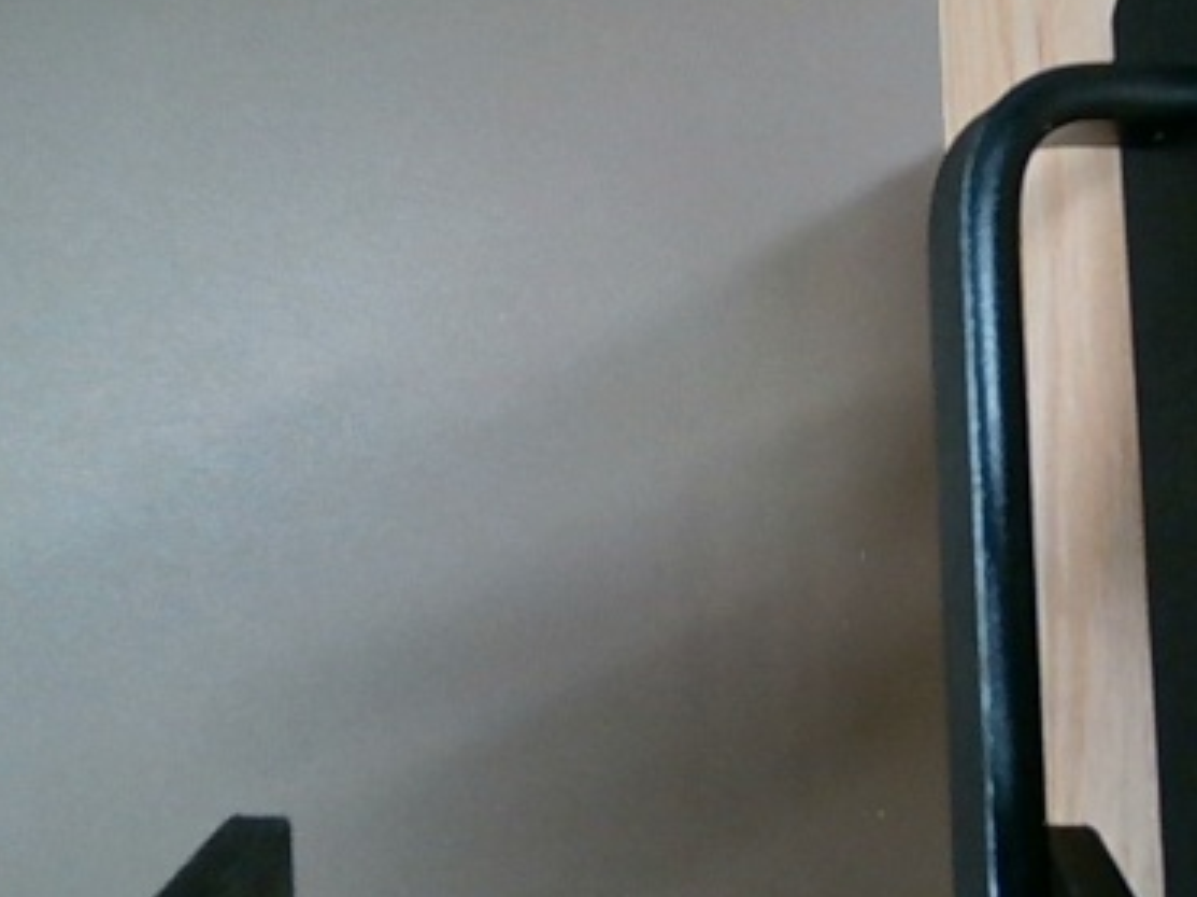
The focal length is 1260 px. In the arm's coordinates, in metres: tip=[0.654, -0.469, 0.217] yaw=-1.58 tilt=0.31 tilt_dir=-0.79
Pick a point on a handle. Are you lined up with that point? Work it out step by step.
Handle: pixel (992, 656)
Spot straight below the gripper: (537, 592)
Offset right in the image ≈ 0.032 m
Offset up in the image ≈ 0.020 m, ignoring height (the point only appears below the landing spot because of the viewpoint)
Image right, in the arm's axes = (cos(yaw), sin(yaw)) = (cos(-1.58), sin(-1.58)) = (-0.009, -1.000)
Image up, in the arm's axes = (-sin(yaw), cos(yaw)) = (1.000, -0.009)
Move = offset right × image right + offset up × image up = 0.032 × (-0.009, -1.000) + 0.020 × (1.000, -0.009) = (0.020, -0.032) m
New position = tip + move = (0.654, -0.469) + (0.020, -0.032) = (0.674, -0.501) m
Length of the move = √(0.020² + (-0.032)²) = 0.038 m
Lined up (within 0.02 m)? 0.038 ≥ 0.02, so no
